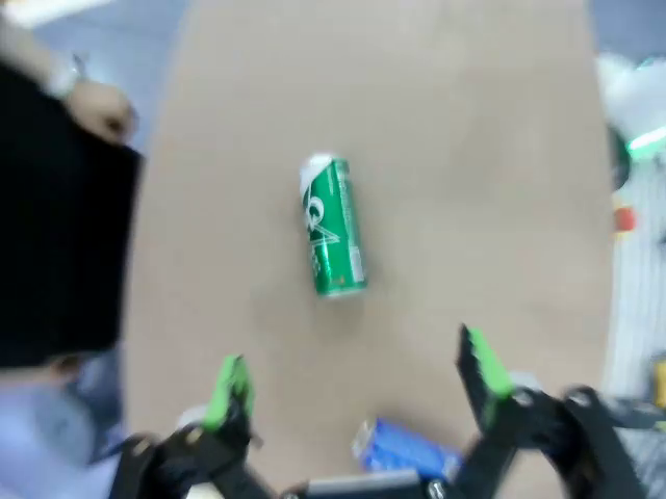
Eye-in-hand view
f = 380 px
If you measured straight from the green can at x=333, y=225 to the blue can at x=401, y=452 with a ruler, what would you get?
(A) 0.471 m (B) 0.116 m (C) 0.234 m
C
From this vantage point, how far off is the point at x=292, y=457?
(A) 0.620 m (B) 0.382 m
B
Now find how far the point at x=492, y=51 is from the point at x=295, y=151.
(A) 0.291 m (B) 0.191 m
A
What is the depth value of the green can at x=333, y=225?
(A) 0.754 m (B) 0.346 m (C) 0.073 m (D) 0.159 m
B
